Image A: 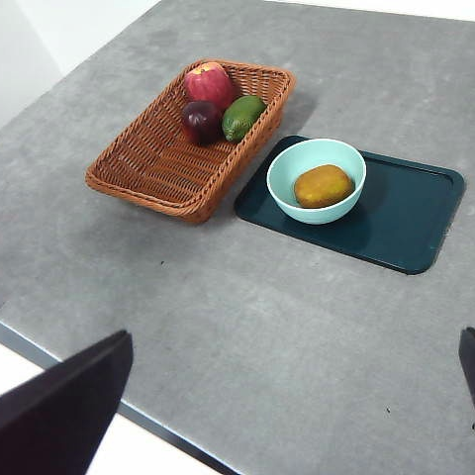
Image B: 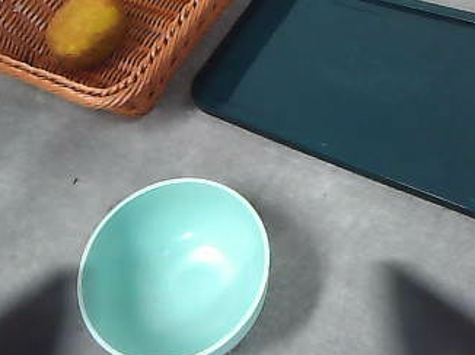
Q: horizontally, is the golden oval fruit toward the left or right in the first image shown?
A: Right
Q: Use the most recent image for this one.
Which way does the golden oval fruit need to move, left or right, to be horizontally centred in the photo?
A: Right
